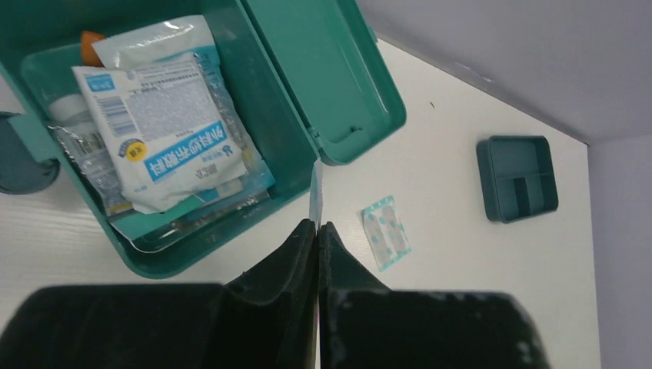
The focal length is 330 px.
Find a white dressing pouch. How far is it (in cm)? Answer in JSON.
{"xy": [175, 153], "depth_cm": 26.0}
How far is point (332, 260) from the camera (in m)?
0.096
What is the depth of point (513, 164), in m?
0.643
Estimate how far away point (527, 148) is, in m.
0.672
